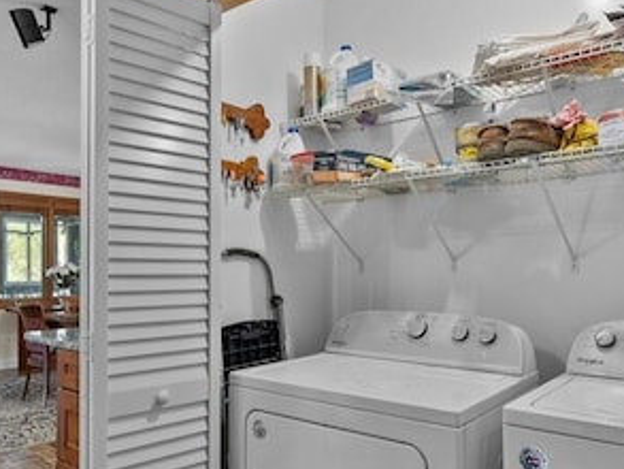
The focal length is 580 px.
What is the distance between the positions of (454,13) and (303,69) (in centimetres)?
55

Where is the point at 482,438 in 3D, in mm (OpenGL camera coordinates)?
(380, -465, -1309)

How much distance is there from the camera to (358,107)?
78.3 inches

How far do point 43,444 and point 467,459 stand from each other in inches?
128

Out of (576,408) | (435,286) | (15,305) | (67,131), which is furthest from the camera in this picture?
(15,305)

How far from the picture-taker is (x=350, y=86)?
2041 millimetres

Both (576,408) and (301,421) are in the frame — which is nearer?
(576,408)

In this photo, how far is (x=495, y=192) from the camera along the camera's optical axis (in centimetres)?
198

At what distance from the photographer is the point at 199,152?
162 centimetres

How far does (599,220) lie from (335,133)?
964mm

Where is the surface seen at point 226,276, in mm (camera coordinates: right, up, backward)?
(-276, -137, -1809)

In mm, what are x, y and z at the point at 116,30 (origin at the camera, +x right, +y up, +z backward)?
(-489, 494, -1444)

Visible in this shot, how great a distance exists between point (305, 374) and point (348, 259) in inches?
28.4

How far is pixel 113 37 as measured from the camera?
1.44 metres

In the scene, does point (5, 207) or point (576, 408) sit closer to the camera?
point (576, 408)

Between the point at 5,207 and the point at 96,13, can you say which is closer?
the point at 96,13

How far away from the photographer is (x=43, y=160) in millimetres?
6248

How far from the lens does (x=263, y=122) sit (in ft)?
6.53

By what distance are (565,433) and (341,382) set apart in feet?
1.84

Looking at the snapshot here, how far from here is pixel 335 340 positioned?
2038 millimetres

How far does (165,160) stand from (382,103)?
30.9 inches

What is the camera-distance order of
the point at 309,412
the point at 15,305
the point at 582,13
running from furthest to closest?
the point at 15,305 → the point at 582,13 → the point at 309,412

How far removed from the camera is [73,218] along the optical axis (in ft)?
23.2
